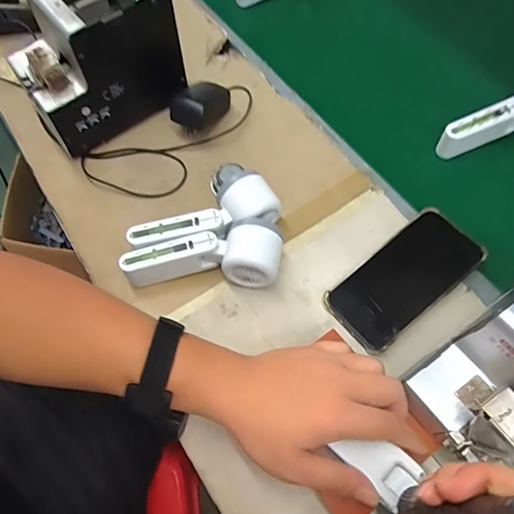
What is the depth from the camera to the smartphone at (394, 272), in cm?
43.4
